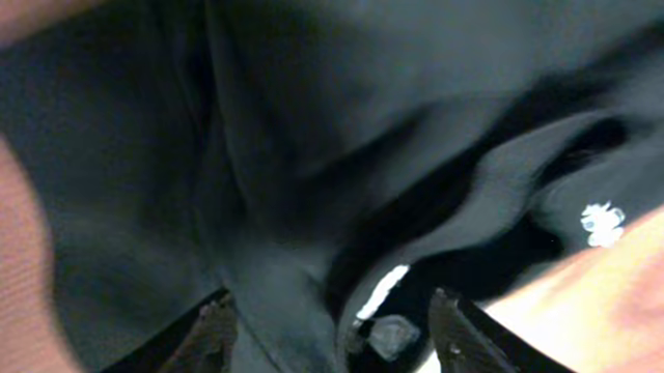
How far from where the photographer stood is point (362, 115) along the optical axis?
12.6 cm

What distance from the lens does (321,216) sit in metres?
0.129

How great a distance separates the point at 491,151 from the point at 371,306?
0.258 ft

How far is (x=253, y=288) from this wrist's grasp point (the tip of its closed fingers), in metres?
0.047

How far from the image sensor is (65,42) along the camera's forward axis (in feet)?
0.365

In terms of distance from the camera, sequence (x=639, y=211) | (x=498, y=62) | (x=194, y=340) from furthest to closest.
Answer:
(x=639, y=211) > (x=498, y=62) > (x=194, y=340)

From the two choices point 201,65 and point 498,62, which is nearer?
point 201,65

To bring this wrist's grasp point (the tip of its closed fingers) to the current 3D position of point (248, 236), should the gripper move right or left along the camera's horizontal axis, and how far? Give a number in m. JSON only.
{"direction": "left", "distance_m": 0.031}

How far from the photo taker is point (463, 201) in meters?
0.134

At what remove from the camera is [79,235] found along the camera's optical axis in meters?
0.122

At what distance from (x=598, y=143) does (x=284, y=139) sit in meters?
0.137

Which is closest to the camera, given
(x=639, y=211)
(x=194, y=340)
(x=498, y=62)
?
(x=194, y=340)

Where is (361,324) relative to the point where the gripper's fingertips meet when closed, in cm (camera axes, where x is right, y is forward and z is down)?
(1.2, 3.7, 2.1)

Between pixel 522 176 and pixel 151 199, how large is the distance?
14.6cm

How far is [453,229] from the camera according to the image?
0.134 metres

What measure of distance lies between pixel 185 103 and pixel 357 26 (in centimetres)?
6.6

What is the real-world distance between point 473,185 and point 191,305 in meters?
0.122

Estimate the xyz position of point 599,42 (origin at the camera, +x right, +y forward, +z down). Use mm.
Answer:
(114, 143, -62)

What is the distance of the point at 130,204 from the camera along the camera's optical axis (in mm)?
122

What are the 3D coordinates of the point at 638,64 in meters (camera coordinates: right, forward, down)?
(0.132, 0.145, -0.053)

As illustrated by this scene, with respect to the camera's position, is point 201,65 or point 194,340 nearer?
point 194,340

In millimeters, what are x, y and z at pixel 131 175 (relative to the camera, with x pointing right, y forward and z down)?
(-73, 120, -4)

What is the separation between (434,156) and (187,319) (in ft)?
0.338

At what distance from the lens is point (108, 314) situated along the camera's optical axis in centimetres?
13.2

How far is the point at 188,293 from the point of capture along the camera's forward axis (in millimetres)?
132

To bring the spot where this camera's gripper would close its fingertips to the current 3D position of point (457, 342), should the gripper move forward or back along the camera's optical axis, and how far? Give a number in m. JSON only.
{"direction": "back", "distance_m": 0.019}

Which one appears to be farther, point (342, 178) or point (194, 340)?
point (342, 178)
